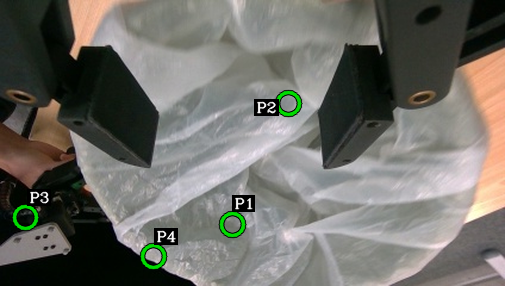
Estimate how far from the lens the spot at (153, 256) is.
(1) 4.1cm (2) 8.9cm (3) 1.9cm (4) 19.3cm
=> 4
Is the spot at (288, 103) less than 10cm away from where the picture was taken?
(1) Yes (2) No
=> 2
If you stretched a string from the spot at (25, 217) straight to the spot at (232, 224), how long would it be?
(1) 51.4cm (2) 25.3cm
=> 2
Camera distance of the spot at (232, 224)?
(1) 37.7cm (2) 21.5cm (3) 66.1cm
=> 2
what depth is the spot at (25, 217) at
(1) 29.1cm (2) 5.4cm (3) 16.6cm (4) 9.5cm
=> 1
